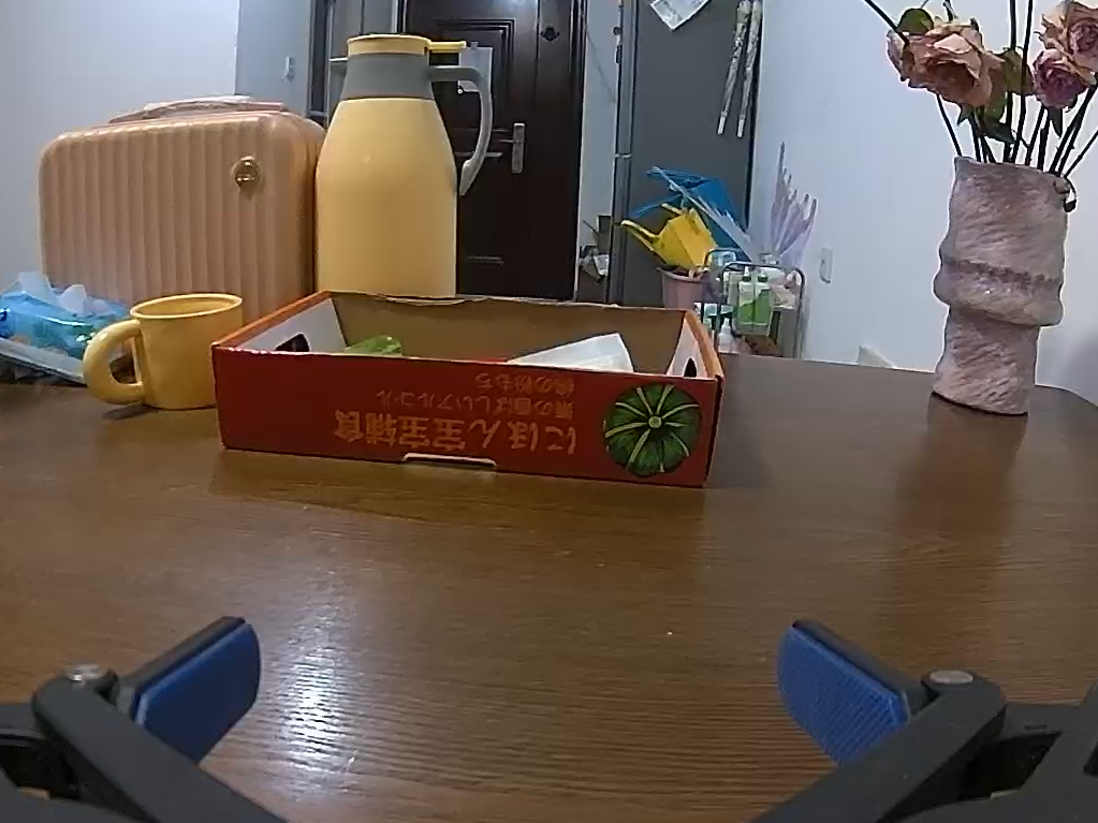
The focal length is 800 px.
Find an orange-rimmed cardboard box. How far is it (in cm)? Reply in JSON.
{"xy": [444, 401], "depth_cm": 48.7}
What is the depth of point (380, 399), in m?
0.492
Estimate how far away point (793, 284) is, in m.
2.151
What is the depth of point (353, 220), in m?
0.708
